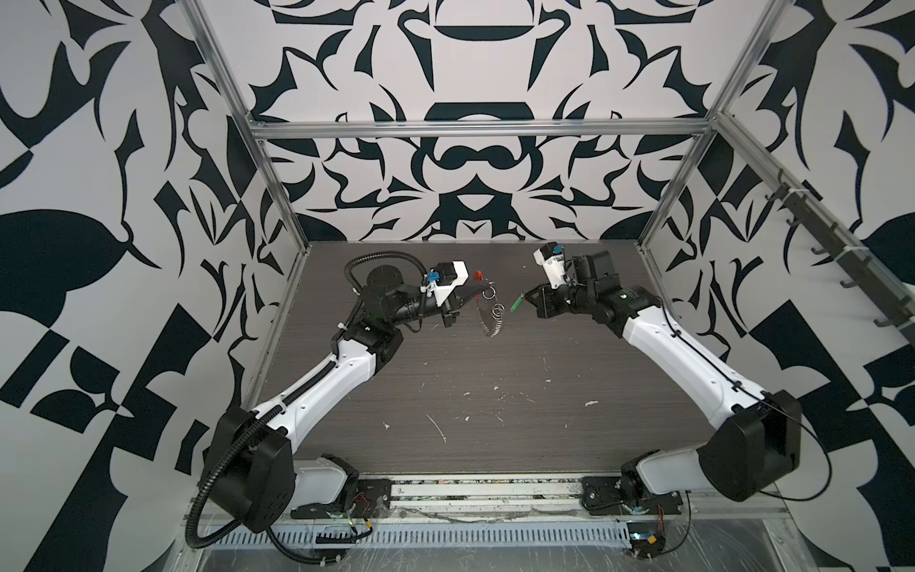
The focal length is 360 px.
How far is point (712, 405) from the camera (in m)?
0.453
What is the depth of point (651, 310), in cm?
56.0
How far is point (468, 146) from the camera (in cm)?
102.5
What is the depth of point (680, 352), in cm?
49.7
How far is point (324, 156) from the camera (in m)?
1.042
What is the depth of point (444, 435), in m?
0.840
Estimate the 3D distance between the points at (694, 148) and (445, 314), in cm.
88.0
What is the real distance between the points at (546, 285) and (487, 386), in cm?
33.2
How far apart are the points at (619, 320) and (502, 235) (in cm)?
74.7
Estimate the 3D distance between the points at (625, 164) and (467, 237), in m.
0.541
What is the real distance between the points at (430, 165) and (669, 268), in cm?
82.9
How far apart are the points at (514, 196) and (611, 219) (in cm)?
35.0
